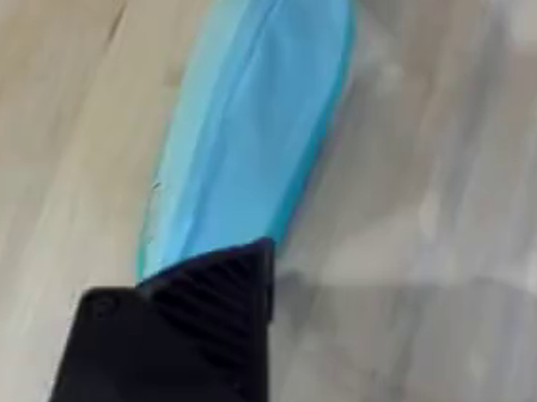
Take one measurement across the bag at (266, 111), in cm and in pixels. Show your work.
Real span ~ 8.9 cm
Edges: (182, 81), (325, 133)
Apparent span = sqrt((325 - 182)**2 + (133 - 81)**2) = 152 px
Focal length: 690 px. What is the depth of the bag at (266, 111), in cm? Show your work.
Depth = focal length * real span / apparent span = 690 * 8.9 / 152 = 40.4 cm
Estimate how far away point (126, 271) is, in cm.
43.0
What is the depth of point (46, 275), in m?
0.43
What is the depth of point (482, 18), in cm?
44.8
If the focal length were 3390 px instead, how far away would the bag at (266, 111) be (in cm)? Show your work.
Depth = focal length * real span / apparent span = 3390 * 8.9 / 152 = 198.5 cm
